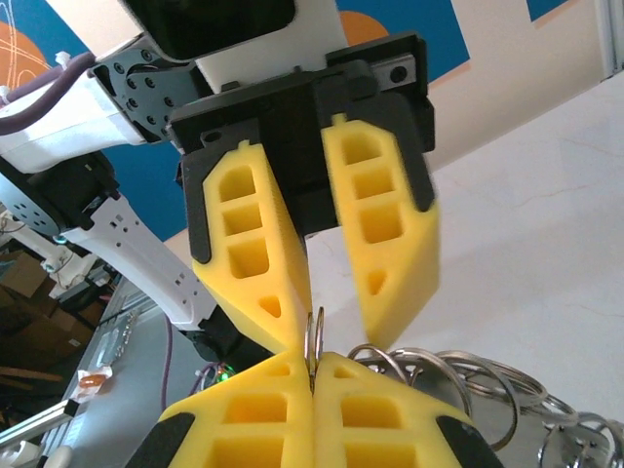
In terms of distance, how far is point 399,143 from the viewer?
4.31 inches

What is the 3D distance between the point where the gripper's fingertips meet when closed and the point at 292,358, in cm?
1.2

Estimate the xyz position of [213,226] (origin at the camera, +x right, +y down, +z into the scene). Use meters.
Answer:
(-0.028, -0.002, 0.110)

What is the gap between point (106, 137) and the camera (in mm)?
280

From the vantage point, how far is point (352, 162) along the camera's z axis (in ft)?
0.39

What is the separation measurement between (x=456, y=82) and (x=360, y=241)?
0.69 meters

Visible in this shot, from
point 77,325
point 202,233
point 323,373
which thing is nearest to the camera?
point 323,373

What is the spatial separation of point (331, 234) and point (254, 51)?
625mm

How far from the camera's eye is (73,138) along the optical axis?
11.69 inches

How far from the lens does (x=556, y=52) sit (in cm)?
66.7

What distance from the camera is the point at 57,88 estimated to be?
26.7cm

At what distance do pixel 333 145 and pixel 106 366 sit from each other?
90.8 cm

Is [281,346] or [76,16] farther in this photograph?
[76,16]

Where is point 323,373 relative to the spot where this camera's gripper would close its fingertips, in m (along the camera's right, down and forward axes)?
(0.001, -0.005, -0.016)

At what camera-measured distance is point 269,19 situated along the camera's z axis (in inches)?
4.36

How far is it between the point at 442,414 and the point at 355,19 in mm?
669

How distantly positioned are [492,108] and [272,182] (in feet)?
2.40

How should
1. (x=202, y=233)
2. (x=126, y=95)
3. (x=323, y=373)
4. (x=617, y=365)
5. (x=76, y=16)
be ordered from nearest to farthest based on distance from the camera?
1. (x=323, y=373)
2. (x=202, y=233)
3. (x=126, y=95)
4. (x=617, y=365)
5. (x=76, y=16)

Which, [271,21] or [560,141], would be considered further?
[560,141]

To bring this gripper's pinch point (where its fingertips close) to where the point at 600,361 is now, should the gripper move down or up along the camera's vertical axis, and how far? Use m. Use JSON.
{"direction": "down", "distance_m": 0.089}

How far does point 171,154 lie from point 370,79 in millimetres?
678

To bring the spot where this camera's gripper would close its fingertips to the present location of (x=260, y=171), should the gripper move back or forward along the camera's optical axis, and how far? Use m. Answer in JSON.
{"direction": "forward", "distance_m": 0.022}

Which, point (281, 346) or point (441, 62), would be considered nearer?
point (281, 346)

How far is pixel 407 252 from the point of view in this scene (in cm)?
9.6

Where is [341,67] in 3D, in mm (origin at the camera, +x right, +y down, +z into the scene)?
(11, -56, 129)

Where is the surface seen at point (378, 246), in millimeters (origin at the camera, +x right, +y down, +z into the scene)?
(18, 3, 98)

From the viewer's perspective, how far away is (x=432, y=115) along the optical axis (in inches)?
5.86
